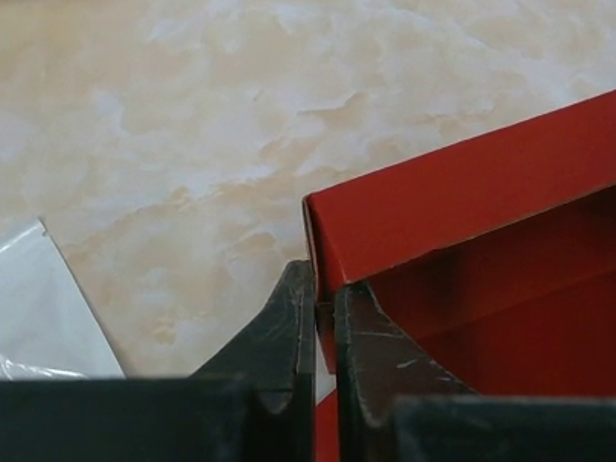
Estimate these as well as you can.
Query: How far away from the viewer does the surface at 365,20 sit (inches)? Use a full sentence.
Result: From the lens, the surface at 365,20 is about 10.0 inches away.
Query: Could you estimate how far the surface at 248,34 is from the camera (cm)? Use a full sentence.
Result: The surface at 248,34 has a depth from the camera of 25.2 centimetres.
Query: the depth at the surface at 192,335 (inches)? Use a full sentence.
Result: Seen from the camera, the surface at 192,335 lies at a depth of 8.0 inches.
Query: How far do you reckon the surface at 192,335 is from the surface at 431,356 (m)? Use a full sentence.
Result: Measured in 3D, the distance from the surface at 192,335 to the surface at 431,356 is 0.080 metres.
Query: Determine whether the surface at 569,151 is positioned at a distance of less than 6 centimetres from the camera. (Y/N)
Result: N
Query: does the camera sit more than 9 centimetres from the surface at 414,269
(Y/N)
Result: Y
